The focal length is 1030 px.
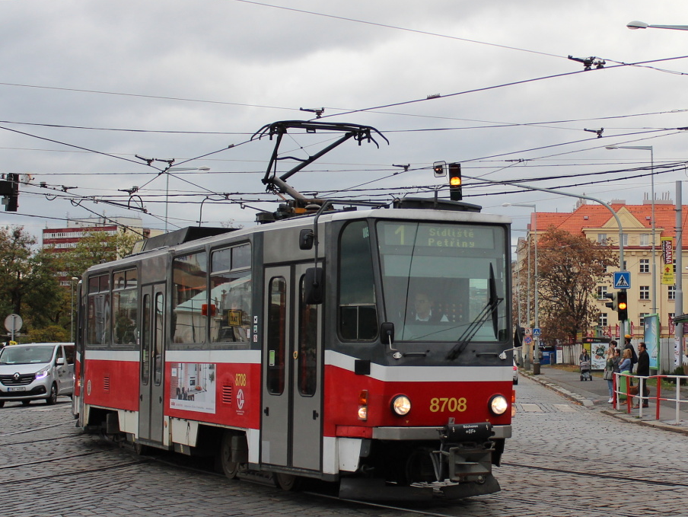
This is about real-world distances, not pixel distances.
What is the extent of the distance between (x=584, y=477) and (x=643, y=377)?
11.8 m

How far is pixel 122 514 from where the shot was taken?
31.8ft

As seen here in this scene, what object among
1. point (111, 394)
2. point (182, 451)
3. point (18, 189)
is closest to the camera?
point (182, 451)

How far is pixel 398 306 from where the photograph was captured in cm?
962

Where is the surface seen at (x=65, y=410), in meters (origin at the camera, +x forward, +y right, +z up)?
(26.77, -7.22, -3.95)

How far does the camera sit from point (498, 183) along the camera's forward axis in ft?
77.4

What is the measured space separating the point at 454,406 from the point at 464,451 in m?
0.42

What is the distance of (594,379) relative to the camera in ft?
161

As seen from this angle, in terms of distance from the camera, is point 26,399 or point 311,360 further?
point 26,399

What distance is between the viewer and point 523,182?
79.8 feet

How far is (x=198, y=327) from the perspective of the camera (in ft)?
40.8

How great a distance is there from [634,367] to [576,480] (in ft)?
84.7

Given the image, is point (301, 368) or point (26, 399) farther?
point (26, 399)

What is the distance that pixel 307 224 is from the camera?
10.4m

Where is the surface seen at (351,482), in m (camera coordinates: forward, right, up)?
(9.63, 0.07, -2.09)

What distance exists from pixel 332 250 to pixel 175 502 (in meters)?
3.01

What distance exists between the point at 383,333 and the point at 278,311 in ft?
5.18

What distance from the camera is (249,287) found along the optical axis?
1114cm

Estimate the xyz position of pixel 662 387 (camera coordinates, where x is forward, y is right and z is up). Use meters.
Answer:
(34.90, 10.81, -4.39)

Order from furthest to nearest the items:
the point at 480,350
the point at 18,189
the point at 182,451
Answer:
the point at 18,189 → the point at 182,451 → the point at 480,350

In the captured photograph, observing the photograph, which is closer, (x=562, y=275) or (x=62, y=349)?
(x=62, y=349)

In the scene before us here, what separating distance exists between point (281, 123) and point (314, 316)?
206 inches

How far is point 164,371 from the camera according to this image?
13.4 metres
